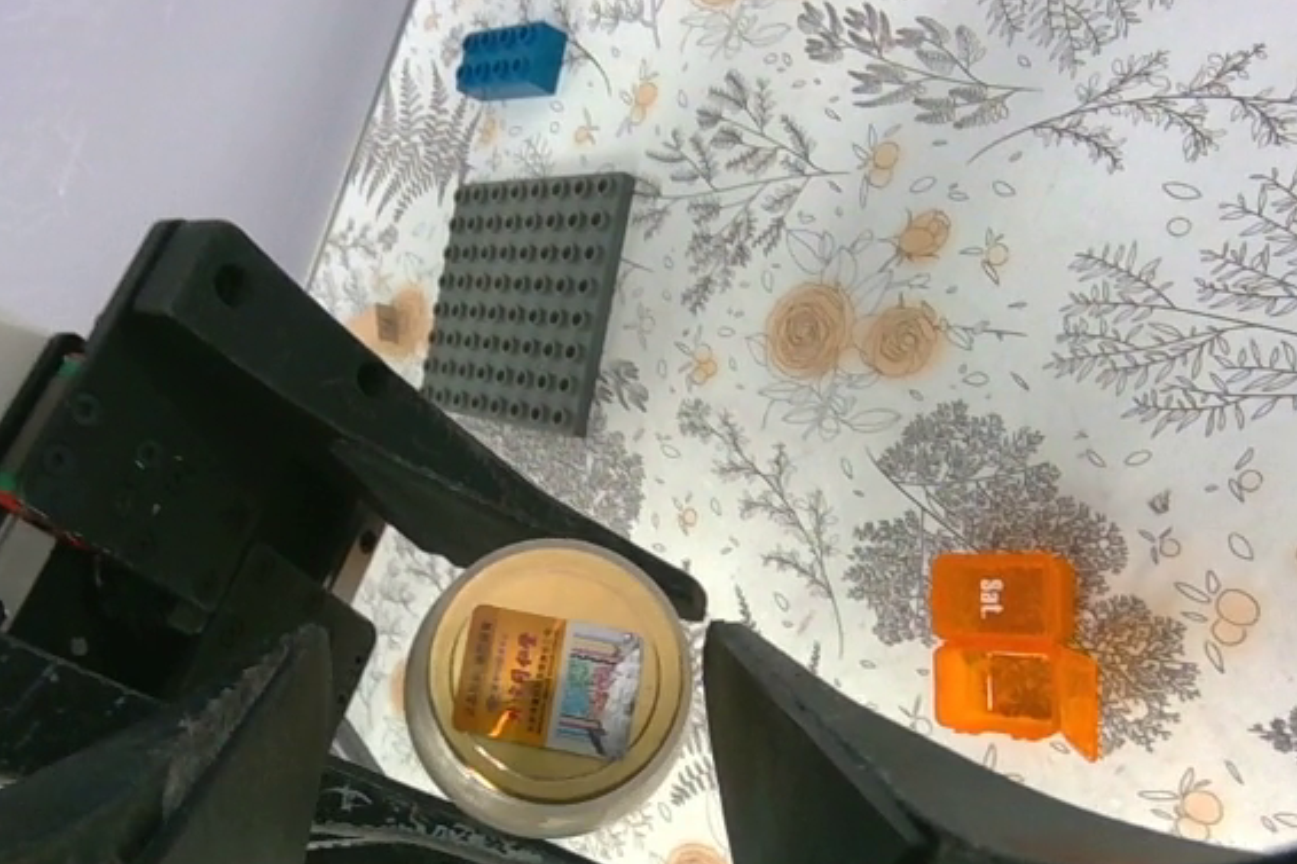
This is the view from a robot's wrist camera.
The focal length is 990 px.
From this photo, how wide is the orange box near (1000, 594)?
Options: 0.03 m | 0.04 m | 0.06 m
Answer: 0.03 m
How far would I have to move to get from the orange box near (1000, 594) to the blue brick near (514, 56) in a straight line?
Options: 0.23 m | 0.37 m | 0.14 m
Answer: 0.37 m
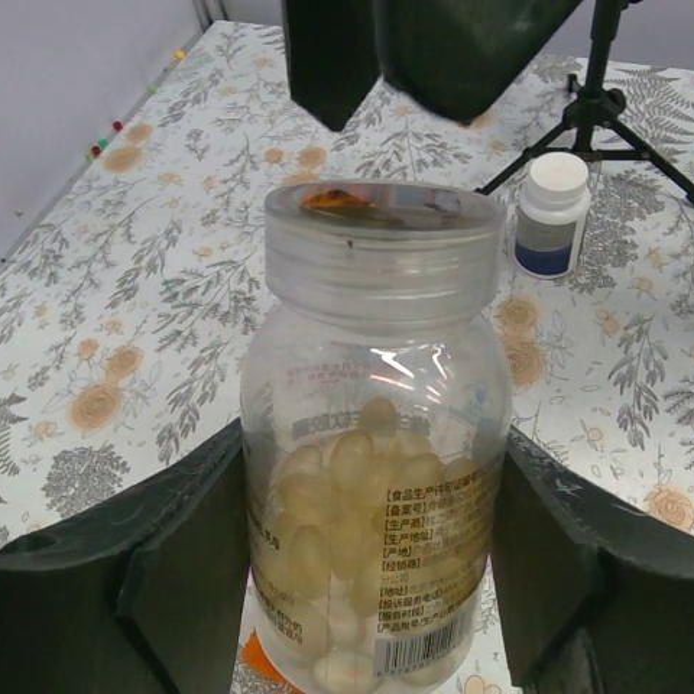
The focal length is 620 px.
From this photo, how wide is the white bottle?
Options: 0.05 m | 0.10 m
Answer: 0.05 m
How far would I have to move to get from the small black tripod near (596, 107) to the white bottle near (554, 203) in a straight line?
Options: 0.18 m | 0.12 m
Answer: 0.12 m
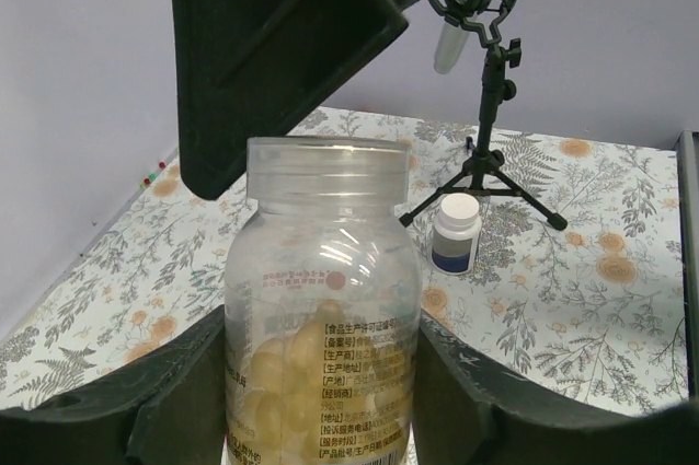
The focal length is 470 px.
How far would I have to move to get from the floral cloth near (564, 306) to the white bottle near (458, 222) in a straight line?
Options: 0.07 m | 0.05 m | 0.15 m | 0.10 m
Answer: 0.15 m
